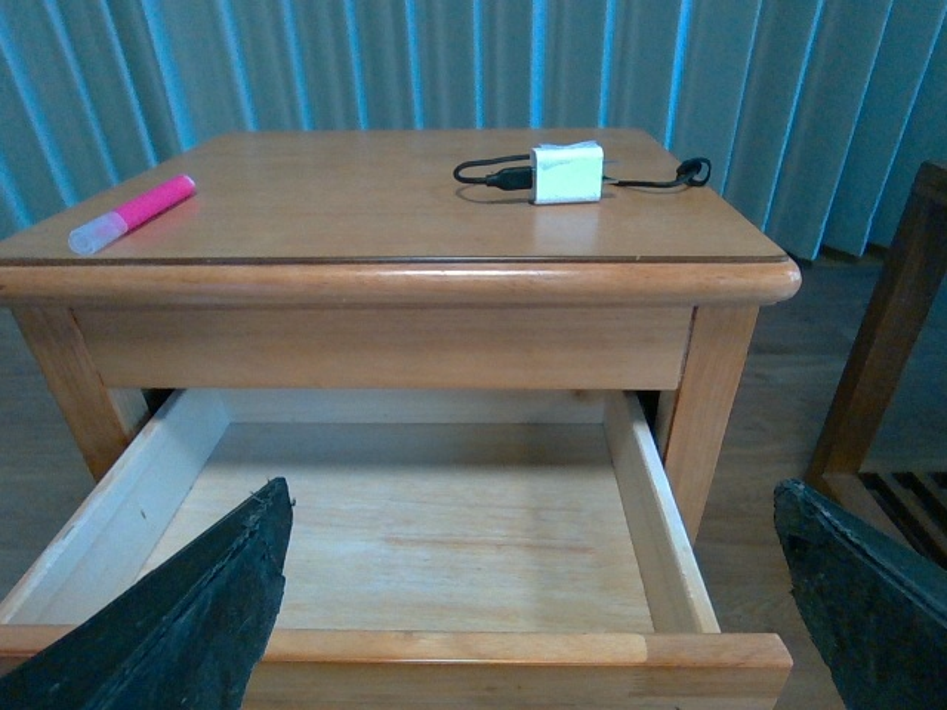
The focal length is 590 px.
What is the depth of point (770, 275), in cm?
32.1
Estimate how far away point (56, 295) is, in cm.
33.5
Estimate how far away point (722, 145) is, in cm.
132.8
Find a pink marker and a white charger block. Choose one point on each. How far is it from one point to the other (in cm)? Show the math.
Pink marker: pixel (91, 237), depth ≈ 34.0 cm
White charger block: pixel (567, 170), depth ≈ 39.7 cm
Difference in the image plane ≈ 29.2 cm
Depth difference = 39.7 - 34.0 = 5.7 cm
Total distance = √(difference in the image plane² + depth difference²) = √(29.2² + 5.7²) = 29.8 cm
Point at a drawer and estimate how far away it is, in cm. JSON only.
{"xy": [491, 555], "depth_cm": 39.9}
